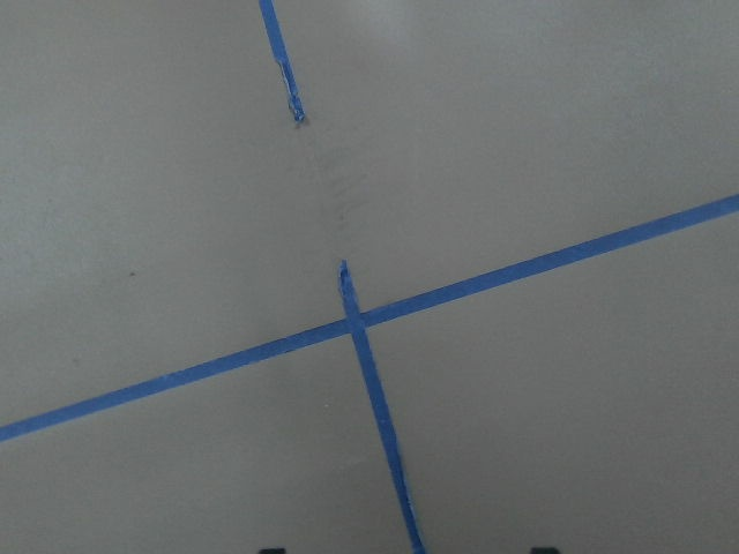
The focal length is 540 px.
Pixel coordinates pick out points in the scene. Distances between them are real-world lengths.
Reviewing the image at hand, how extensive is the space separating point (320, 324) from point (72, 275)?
0.191 metres

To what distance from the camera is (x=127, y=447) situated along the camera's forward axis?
35.8cm

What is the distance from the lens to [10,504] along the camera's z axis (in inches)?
14.34

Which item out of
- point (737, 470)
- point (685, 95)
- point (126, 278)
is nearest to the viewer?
point (737, 470)

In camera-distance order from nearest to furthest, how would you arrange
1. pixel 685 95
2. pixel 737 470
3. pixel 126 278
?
1. pixel 737 470
2. pixel 685 95
3. pixel 126 278

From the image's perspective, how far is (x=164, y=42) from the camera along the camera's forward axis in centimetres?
41.7

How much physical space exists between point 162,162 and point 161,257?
7.3 cm

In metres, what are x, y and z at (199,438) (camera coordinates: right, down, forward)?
(-0.112, 0.103, 0.351)

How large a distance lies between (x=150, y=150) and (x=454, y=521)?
13.01 inches

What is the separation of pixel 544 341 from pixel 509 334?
0.021 meters

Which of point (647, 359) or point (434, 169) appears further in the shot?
point (434, 169)

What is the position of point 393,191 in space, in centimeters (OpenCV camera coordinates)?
(1.6, -6.0, 36.3)

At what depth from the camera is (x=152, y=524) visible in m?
0.346

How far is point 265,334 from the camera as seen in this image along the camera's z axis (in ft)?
1.174

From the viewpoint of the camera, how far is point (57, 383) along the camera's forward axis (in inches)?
14.78

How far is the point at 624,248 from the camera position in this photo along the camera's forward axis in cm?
33.0

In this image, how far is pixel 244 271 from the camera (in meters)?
0.369

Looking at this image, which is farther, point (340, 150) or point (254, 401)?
point (340, 150)

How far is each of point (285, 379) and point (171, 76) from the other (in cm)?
24.7

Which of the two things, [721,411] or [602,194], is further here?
[602,194]

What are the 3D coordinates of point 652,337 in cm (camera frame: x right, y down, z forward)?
(16.7, 3.4, 31.8)

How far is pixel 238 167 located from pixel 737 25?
345 millimetres

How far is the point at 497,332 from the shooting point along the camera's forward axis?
0.333 m
